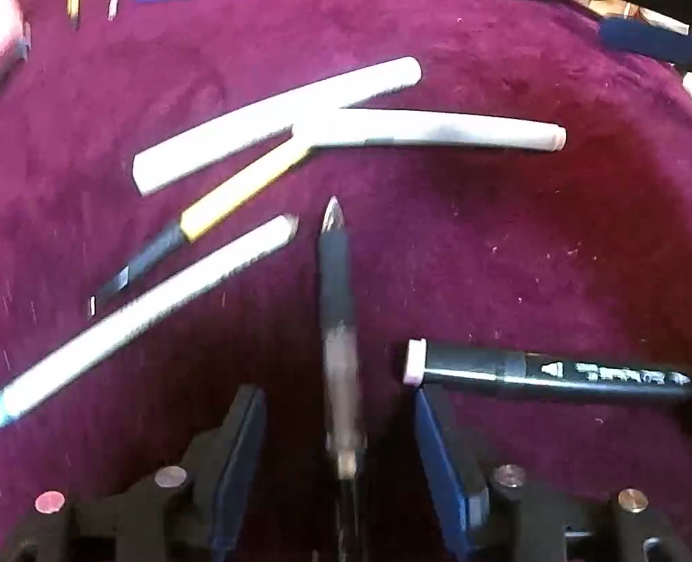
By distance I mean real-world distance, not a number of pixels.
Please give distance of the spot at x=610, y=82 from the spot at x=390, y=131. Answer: About 17.5 centimeters.
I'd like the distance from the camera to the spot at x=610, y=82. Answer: About 21.2 centimeters.
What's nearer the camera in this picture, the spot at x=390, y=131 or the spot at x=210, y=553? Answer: The spot at x=210, y=553.
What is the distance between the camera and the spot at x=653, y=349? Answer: About 12.8 centimeters.
